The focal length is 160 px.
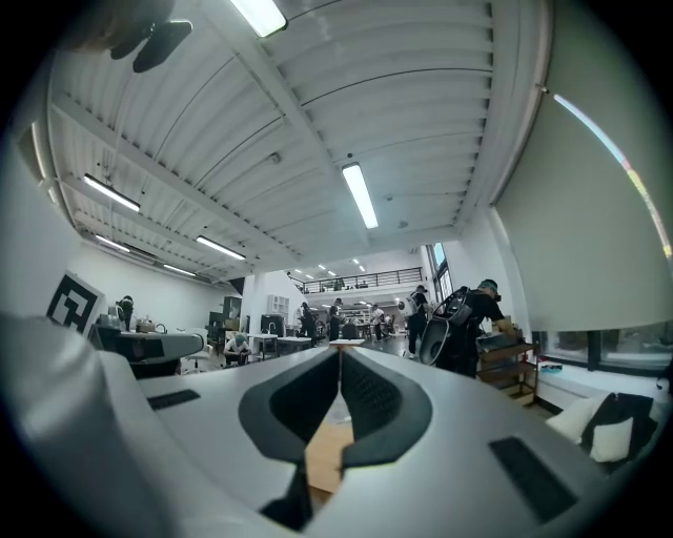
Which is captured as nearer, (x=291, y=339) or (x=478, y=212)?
(x=478, y=212)

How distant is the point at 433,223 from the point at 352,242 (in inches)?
66.81

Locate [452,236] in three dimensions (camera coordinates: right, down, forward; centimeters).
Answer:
(224.3, -66.8, 275.9)

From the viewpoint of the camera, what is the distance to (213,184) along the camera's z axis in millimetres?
1682

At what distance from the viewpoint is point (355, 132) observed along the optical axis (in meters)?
1.298

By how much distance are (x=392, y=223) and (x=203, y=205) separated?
10.298 feet

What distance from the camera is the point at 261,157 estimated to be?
146.0 cm

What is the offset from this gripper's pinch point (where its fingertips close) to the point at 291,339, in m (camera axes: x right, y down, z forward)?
(-1.020, 1.432, 3.059)

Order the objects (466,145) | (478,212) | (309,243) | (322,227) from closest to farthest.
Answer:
(466,145) → (478,212) → (322,227) → (309,243)

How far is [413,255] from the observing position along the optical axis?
5.286m

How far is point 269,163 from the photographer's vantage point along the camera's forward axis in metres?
1.554

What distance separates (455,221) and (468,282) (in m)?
1.218

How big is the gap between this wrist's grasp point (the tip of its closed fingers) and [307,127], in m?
1.704

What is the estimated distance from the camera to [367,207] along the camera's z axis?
6.322 feet

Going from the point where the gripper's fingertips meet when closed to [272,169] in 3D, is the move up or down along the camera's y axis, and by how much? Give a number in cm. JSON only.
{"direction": "up", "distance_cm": 126.1}

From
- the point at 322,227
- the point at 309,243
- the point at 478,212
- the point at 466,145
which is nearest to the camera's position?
the point at 466,145

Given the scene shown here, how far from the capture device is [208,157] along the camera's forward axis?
129.4cm

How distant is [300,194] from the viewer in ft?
6.859

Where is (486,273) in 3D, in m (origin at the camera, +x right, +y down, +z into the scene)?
(2.253, 0.051, 1.947)

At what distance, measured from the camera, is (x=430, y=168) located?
1.639 meters

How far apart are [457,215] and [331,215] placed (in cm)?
230.3

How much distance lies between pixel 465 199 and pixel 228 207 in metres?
3.778

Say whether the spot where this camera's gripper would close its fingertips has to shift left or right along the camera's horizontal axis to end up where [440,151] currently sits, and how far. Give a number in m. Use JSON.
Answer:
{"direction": "right", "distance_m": 1.158}

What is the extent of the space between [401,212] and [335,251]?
1694 millimetres

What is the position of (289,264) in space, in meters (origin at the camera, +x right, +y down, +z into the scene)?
(-1.340, -0.164, 4.131)

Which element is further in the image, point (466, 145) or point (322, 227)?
point (322, 227)

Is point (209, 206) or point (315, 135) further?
point (209, 206)
